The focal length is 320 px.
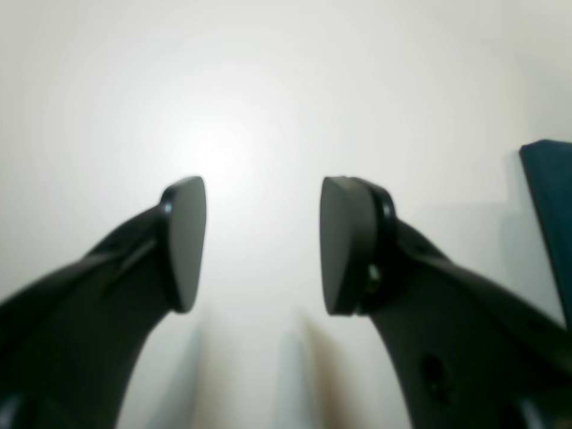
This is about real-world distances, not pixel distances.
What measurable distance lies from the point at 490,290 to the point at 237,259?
0.128 m

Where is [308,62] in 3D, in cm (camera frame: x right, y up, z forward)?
(1.5, 10.5, 22.6)

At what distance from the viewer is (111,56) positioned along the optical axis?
0.210 metres

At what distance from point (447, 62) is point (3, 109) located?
29.8 cm

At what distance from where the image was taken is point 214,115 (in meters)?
0.203

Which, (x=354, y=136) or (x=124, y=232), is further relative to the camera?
(x=354, y=136)

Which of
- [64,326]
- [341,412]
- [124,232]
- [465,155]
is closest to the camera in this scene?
[64,326]

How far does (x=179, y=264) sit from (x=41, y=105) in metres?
0.181

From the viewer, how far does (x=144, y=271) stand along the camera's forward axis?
0.251 ft

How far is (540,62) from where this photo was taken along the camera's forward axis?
0.250 metres

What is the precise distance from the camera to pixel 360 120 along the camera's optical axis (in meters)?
0.214

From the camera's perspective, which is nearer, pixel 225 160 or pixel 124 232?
pixel 124 232

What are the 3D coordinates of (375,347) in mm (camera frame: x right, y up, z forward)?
(45, -68, 167)

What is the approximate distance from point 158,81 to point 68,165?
7.7cm

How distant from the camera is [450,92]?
230mm

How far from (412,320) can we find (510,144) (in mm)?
198

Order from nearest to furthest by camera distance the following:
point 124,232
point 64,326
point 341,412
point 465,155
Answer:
point 64,326, point 124,232, point 341,412, point 465,155

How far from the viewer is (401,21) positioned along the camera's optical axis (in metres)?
0.250

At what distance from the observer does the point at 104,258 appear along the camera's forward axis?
6.8cm

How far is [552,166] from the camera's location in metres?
0.204

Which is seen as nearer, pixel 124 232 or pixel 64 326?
pixel 64 326

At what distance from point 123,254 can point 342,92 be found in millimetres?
189

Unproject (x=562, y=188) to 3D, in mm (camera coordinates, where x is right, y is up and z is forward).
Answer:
(163, 15, 200)
